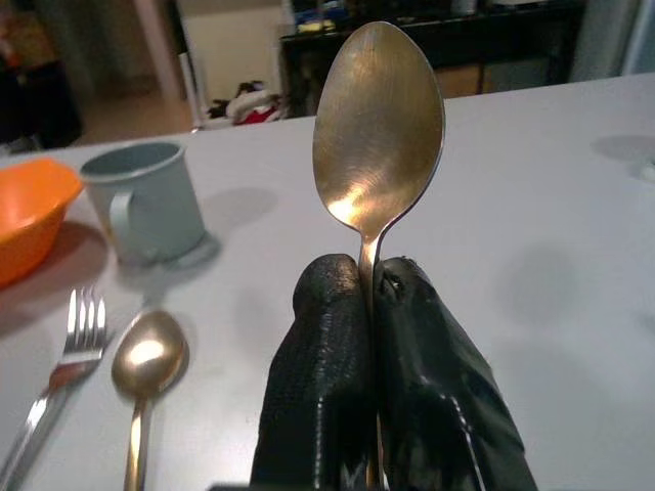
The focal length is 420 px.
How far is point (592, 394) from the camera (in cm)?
19.9
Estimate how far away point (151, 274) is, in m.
0.321
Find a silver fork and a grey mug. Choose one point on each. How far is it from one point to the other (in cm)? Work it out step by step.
Silver fork: pixel (68, 348), depth ≈ 25.1 cm
Grey mug: pixel (143, 198), depth ≈ 30.0 cm
Offset across the image ≈ 9.9 cm
Depth offset = 30.0 - 25.1 = 4.9 cm
Distance = √(offset across the image² + depth offset²) = √(9.9² + 4.9²) = 11.0 cm
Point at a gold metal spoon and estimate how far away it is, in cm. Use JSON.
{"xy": [378, 133], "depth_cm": 11.4}
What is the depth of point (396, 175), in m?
0.109
